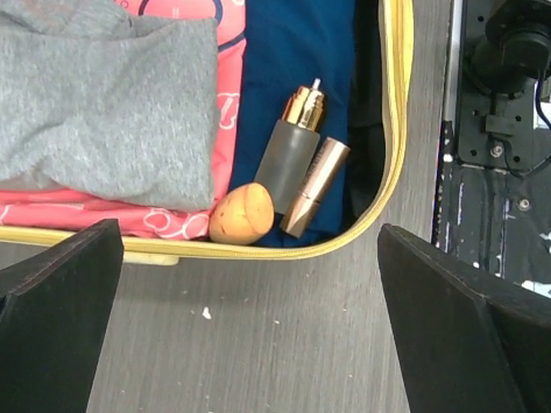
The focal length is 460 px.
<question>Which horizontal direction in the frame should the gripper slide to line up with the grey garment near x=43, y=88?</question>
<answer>left</answer>
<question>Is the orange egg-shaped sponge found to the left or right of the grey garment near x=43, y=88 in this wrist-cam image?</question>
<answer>right</answer>
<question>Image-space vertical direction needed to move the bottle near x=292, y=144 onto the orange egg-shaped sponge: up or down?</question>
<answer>down</answer>
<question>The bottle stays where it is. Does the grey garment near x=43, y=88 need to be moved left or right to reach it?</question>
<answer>right</answer>
